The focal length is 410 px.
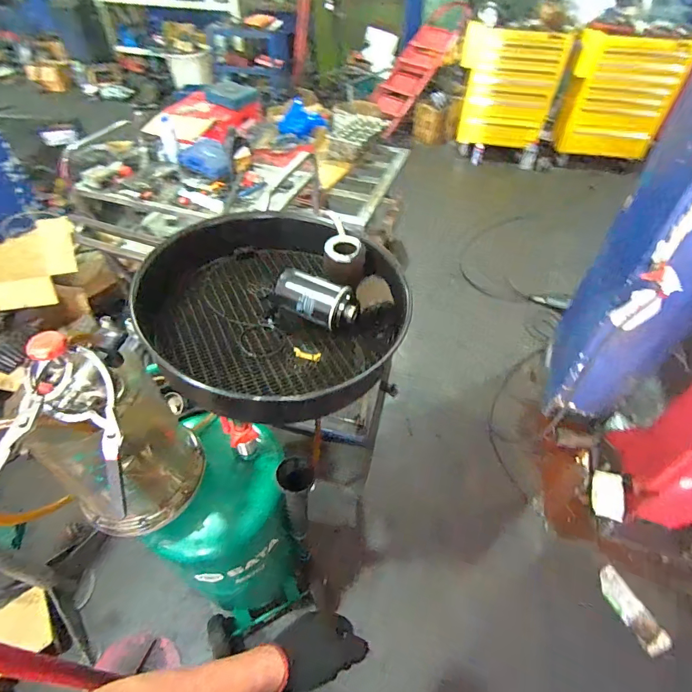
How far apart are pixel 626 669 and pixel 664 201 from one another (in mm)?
1554

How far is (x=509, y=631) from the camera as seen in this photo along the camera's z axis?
1484 millimetres

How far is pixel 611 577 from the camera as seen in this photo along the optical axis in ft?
4.928

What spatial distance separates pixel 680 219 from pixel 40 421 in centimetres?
163.9

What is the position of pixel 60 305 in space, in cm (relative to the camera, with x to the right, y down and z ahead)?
(-144.2, -20.4, 205.7)

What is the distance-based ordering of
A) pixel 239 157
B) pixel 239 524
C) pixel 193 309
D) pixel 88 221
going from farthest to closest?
pixel 239 157
pixel 88 221
pixel 239 524
pixel 193 309

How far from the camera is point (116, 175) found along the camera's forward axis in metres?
1.843

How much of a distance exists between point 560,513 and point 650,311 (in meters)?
0.875

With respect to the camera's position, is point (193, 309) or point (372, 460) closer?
point (193, 309)

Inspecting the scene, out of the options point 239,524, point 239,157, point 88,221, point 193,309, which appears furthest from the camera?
point 239,157

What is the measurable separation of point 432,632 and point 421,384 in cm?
102.4

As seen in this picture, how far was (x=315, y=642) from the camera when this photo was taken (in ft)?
4.383

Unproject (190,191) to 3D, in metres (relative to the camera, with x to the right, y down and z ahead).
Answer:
(-0.614, -0.610, 1.601)

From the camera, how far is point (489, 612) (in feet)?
5.003

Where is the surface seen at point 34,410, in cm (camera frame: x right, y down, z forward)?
(-44.5, 9.2, 58.0)

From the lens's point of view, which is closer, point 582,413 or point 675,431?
point 675,431

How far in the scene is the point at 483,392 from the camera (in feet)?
6.610

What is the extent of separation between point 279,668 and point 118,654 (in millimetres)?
1223

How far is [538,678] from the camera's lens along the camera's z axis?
1.407m

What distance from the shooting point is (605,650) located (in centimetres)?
140.8

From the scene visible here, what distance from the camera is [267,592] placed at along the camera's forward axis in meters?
1.325

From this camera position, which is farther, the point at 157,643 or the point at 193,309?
the point at 157,643

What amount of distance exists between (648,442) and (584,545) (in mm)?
466
